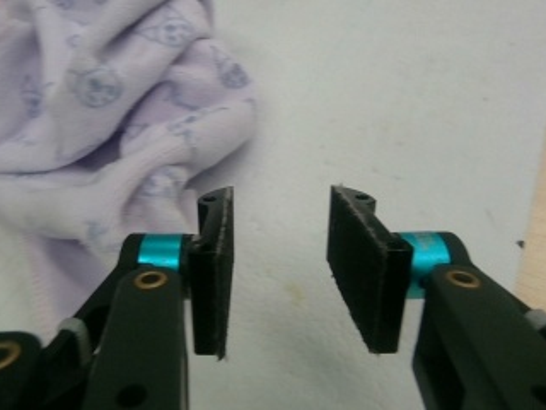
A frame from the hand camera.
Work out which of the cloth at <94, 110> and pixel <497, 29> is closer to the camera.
cloth at <94, 110>
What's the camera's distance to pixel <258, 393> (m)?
0.132
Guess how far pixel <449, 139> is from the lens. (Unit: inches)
7.6
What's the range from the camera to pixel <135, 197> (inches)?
6.2
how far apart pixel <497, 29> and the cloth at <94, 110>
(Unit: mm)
245
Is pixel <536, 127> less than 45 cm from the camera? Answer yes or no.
Yes
